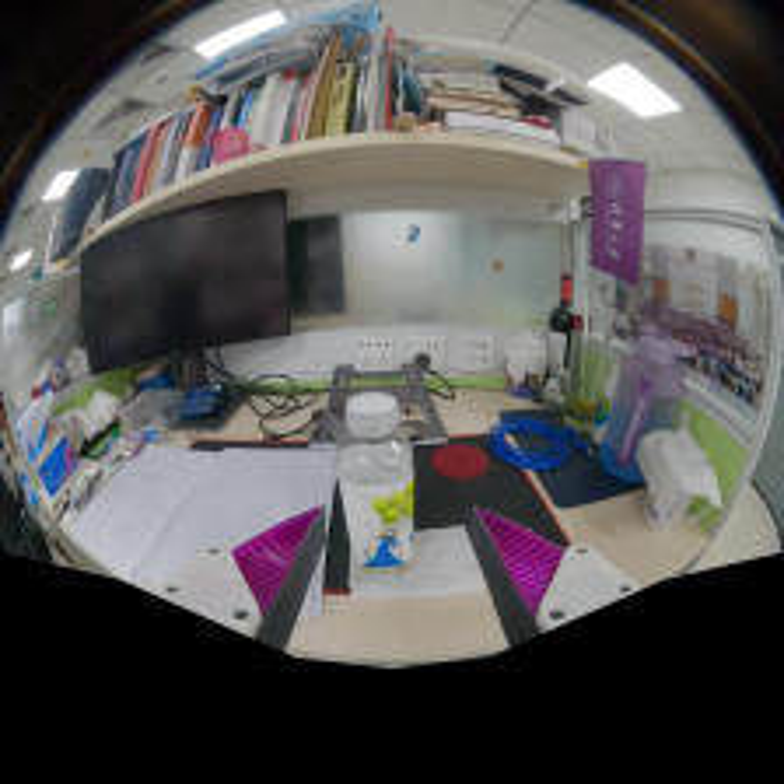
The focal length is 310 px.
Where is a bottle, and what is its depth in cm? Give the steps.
Location: (372, 460)
Opposite edges: (341, 483), (411, 483)
Apparent size = 411 - 341 = 70 px
Physical size: about 5.1 cm
Distance = focal length * physical size / apparent size = 310 * 5.1 / 70 = 22.6 cm
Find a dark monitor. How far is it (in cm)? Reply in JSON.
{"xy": [197, 278], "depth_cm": 50.2}
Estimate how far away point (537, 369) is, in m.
0.581
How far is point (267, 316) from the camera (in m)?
0.587
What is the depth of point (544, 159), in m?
0.325
